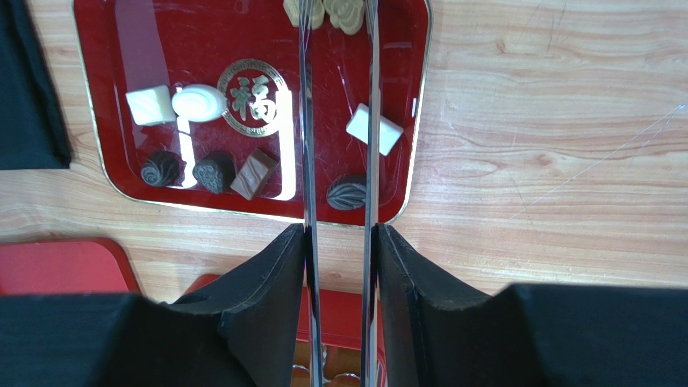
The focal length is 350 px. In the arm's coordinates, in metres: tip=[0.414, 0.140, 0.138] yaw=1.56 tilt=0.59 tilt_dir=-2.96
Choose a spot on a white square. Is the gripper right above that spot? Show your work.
White square: pixel (149, 101)
Where the gripper would land: (360, 168)
Gap right in the picture ≈ -0.153 m
Gap up in the picture ≈ 0.051 m
Picture right, in the arm's axes = (cos(yaw), sin(yaw)) = (cos(1.56), sin(1.56)) = (0.011, 1.000)
Picture up, in the arm's axes = (-sin(yaw), cos(yaw)) = (-1.000, 0.011)
Move = gap right * picture right + gap up * picture up = -0.153 * (0.011, 1.000) + 0.051 * (-1.000, 0.011) = (-0.053, -0.152) m
Goal = tip + move = (0.414, 0.140) + (-0.053, -0.152) = (0.361, -0.012) m
Distance to move = sqrt((-0.053)^2 + (-0.152)^2) = 0.161 m
Lined up (within 0.02 m)? 0.161 >= 0.02, so no
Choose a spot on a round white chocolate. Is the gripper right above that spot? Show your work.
Round white chocolate: pixel (199, 102)
Where the gripper would land: (360, 168)
Gap right in the picture ≈ -0.116 m
Gap up in the picture ≈ 0.050 m
Picture right, in the arm's axes = (cos(yaw), sin(yaw)) = (cos(1.56), sin(1.56)) = (0.011, 1.000)
Picture up, in the arm's axes = (-sin(yaw), cos(yaw)) = (-1.000, 0.011)
Move = gap right * picture right + gap up * picture up = -0.116 * (0.011, 1.000) + 0.050 * (-1.000, 0.011) = (-0.051, -0.115) m
Goal = tip + move = (0.414, 0.140) + (-0.051, -0.115) = (0.363, 0.025) m
Distance to move = sqrt((-0.051)^2 + (-0.115)^2) = 0.126 m
Lined up (within 0.02 m)? 0.126 >= 0.02, so no
